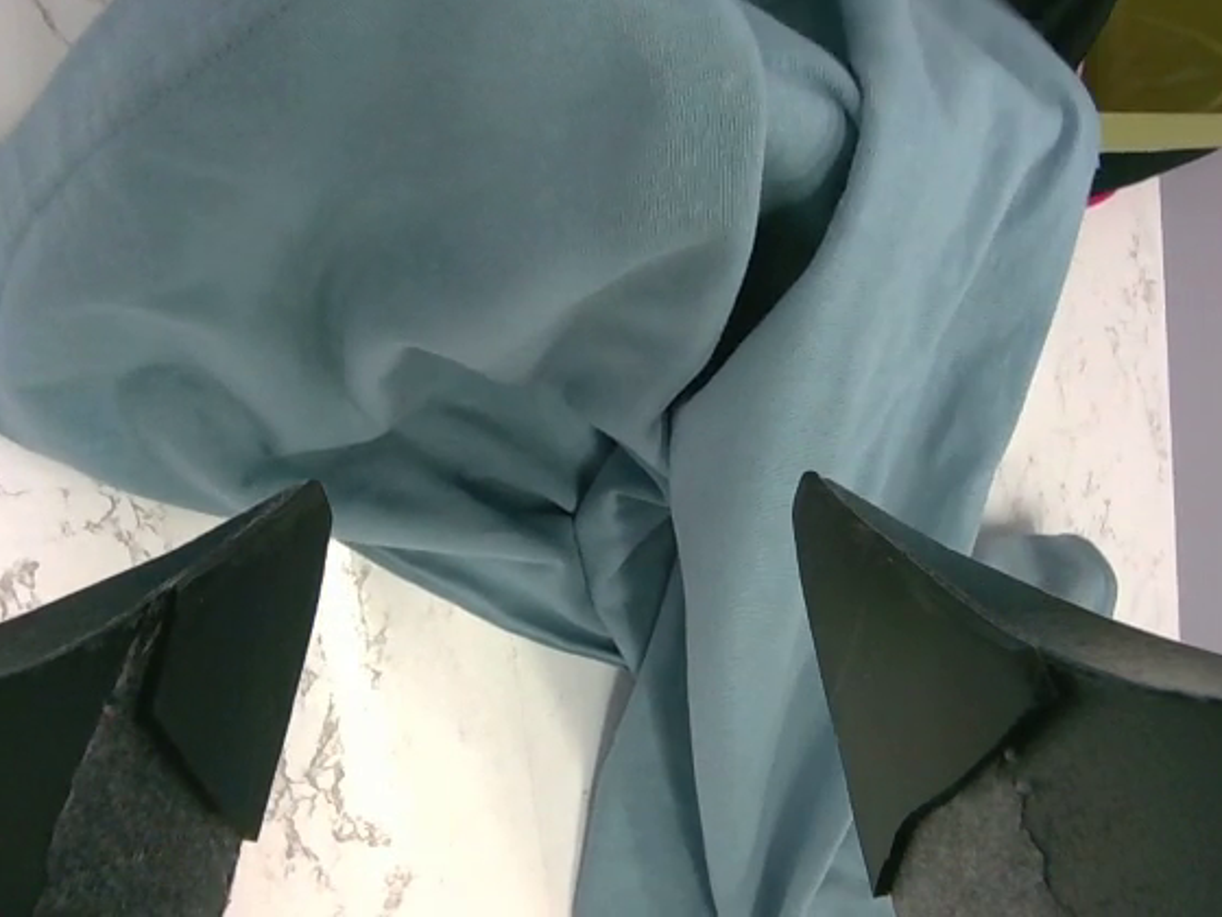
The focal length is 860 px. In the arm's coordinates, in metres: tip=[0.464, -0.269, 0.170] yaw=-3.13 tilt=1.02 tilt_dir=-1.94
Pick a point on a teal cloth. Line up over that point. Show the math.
Teal cloth: at (387, 208)
Spot straight below the gripper: (348, 470)
Error right in the image ~ -0.021 m, after correcting for the viewing angle (in raw pixels, the point is right of the landing spot)
Error up in the image ~ 0.054 m
Image right, in the arm's axes = (cos(yaw), sin(yaw)) = (cos(-3.13), sin(-3.13)) = (-1.000, -0.012)
Image up, in the arm's axes = (-sin(yaw), cos(yaw)) = (0.012, -1.000)
Move = error right * image right + error up * image up = -0.021 * (-1.000, -0.012) + 0.054 * (0.012, -1.000) = (0.022, -0.054) m
New position = tip + move = (0.464, -0.269) + (0.022, -0.054) = (0.486, -0.323) m
Length of the move = sqrt(0.022**2 + (-0.054)**2) = 0.058 m
Lined up before the move (within 0.02 m)? 0.058 >= 0.02, so no
